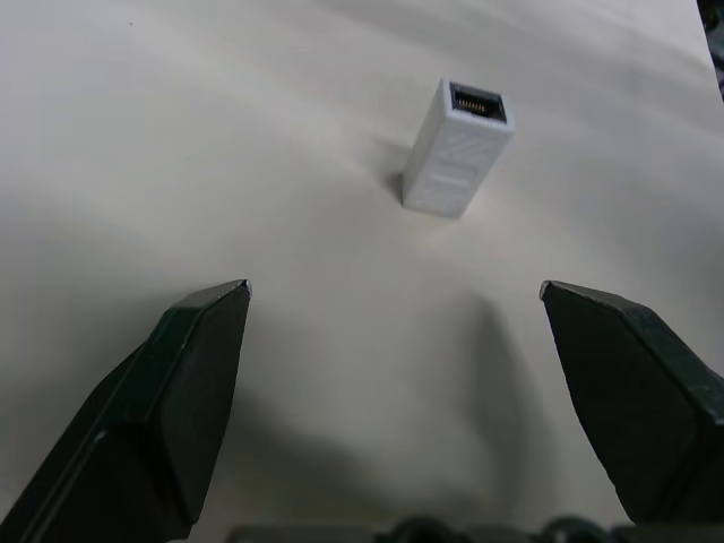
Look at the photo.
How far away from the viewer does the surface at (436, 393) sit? It's roughly 99 millimetres from the lens.
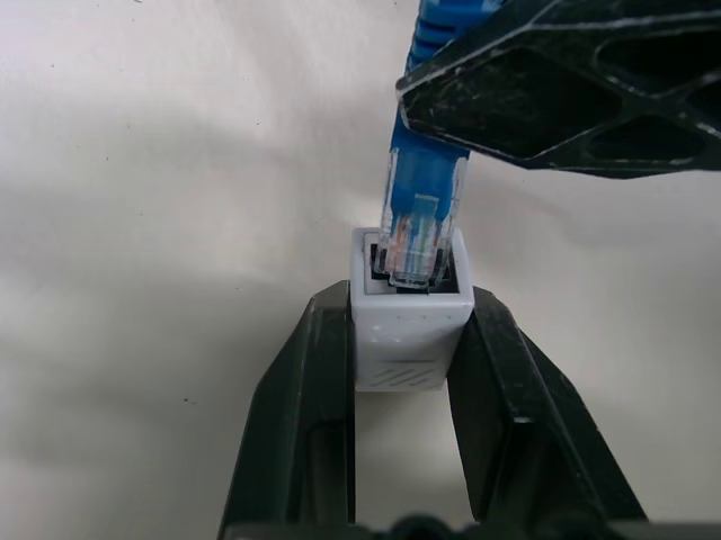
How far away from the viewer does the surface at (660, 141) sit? It's roughly 57 millimetres from the lens.
